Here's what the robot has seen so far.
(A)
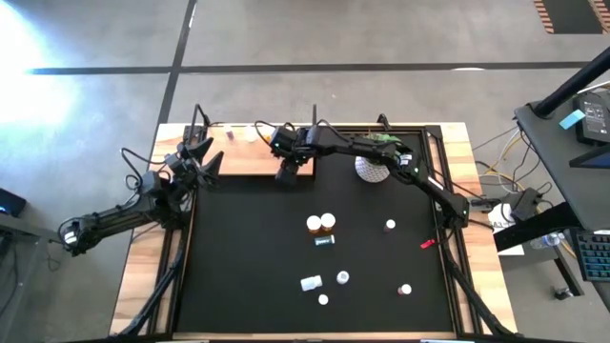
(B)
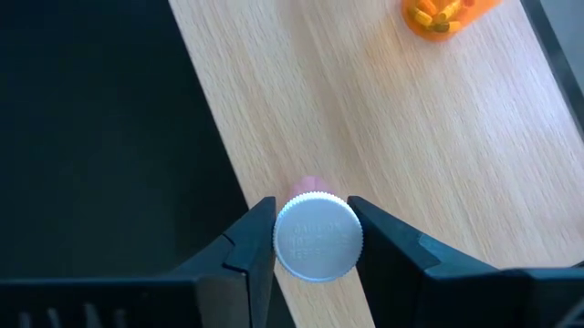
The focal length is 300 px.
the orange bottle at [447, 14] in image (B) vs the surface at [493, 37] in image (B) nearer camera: the orange bottle at [447, 14] in image (B)
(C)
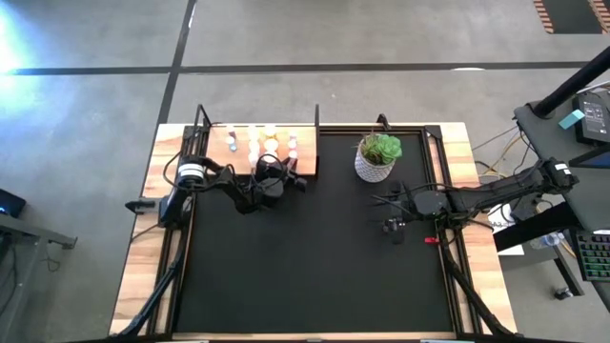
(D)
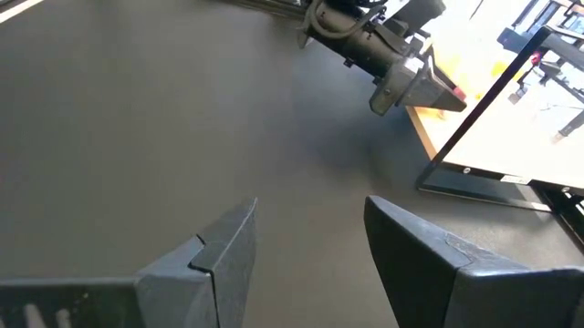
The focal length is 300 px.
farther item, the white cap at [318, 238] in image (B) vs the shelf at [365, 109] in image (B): the shelf
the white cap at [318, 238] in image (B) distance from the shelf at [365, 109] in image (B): 3.9in
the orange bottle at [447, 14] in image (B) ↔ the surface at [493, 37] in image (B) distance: 1.9in
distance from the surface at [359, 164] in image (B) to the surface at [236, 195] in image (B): 2.8in
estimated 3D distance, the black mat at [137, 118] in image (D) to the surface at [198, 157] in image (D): 3.1in
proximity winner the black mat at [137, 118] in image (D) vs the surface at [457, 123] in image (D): the black mat at [137, 118] in image (D)
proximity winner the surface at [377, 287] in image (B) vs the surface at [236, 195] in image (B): the surface at [377, 287] in image (B)
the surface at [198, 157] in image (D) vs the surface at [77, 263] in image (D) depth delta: 3.6in
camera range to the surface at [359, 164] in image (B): 6.4in
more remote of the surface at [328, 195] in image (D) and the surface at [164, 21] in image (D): the surface at [164, 21] in image (D)
